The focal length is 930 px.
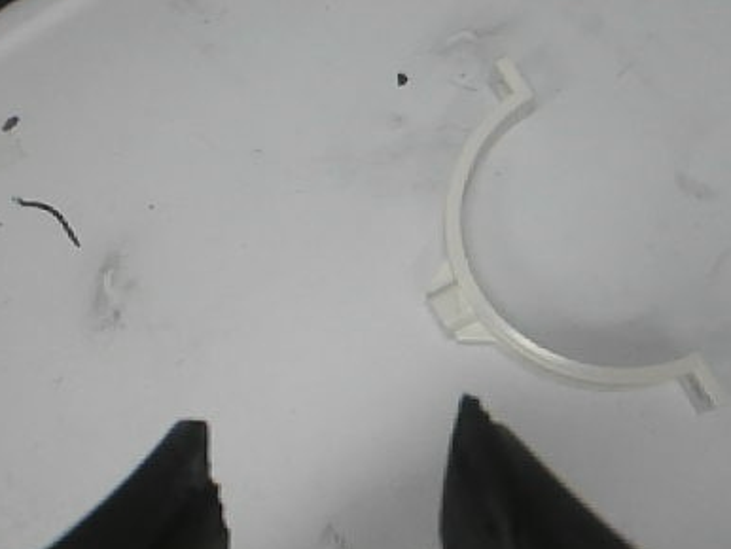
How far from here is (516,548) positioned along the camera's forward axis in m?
0.094

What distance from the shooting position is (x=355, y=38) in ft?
1.229

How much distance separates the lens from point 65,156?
0.371m

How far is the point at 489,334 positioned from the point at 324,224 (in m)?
0.077

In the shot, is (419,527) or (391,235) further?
(391,235)

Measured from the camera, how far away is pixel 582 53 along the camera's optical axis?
36.7cm

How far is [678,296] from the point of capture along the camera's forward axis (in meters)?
0.342

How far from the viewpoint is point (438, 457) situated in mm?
335

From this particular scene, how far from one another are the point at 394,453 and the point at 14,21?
235 mm

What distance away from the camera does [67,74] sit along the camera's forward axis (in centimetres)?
37.8

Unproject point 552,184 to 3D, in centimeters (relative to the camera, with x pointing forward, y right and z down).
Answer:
(35.5, 7.1, -3.4)

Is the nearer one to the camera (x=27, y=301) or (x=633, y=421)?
(x=633, y=421)

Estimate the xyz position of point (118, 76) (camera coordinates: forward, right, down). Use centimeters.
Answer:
(37.7, -10.1, -8.1)

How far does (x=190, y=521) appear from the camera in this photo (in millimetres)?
102

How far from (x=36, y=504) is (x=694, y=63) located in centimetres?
29.9

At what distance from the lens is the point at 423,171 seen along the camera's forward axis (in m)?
0.360

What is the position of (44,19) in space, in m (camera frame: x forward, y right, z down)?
(0.384, -0.133, -0.106)

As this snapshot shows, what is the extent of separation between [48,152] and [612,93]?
0.224 meters

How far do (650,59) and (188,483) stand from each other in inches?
12.20

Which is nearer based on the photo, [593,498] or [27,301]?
[593,498]

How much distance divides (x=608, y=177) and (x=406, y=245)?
0.081m
